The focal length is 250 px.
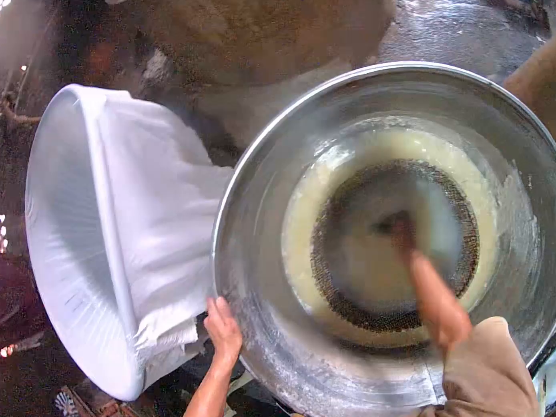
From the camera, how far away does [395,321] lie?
67.4 cm

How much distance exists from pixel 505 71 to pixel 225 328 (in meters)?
1.636

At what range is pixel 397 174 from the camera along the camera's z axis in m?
0.648

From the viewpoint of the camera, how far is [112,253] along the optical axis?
1.046 feet

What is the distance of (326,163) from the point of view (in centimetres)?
76.0

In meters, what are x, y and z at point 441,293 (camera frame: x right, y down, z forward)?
(0.298, 0.160, 0.365)

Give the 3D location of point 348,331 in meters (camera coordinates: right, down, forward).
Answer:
(0.214, 0.393, 0.694)

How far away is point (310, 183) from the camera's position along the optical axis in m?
0.786

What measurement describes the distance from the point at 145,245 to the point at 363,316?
2.163 ft

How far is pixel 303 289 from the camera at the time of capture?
30.65 inches

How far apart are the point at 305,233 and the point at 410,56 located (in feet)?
3.336

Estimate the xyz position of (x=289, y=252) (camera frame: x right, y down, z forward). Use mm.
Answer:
(37, 144, 810)

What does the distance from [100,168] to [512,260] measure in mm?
1000

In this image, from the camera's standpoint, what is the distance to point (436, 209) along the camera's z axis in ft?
2.122

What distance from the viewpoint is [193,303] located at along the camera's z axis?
47.0 cm

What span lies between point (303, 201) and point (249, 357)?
50.0 centimetres

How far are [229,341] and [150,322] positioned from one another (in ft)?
0.500

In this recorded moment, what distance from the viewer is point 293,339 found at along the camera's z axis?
0.622m
